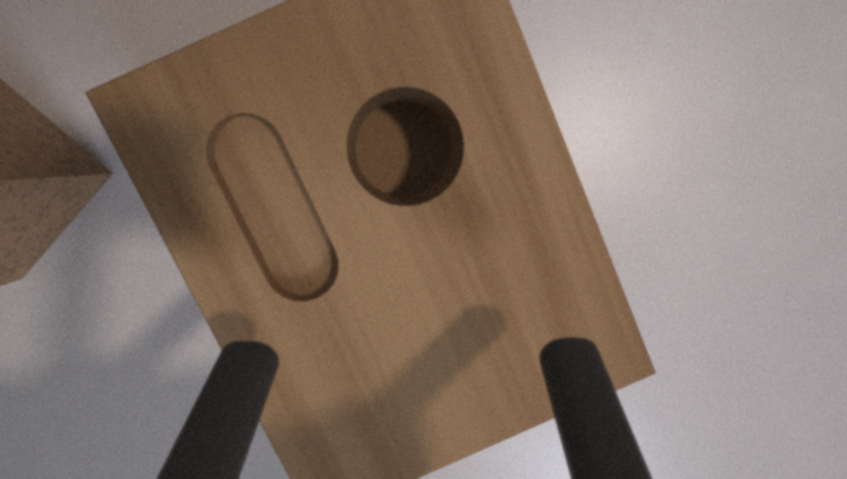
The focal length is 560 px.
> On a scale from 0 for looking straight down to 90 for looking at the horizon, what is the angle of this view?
9°
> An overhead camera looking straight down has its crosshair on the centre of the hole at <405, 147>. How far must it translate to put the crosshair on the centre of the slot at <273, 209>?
0.036m
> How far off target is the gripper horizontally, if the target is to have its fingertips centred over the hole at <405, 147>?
0.042m
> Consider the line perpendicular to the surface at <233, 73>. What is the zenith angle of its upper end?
0°
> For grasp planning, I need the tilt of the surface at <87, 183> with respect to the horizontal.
90°
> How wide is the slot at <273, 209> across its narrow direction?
0.019m
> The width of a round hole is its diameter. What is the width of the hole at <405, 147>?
0.029m
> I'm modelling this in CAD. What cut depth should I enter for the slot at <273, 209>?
0.007m
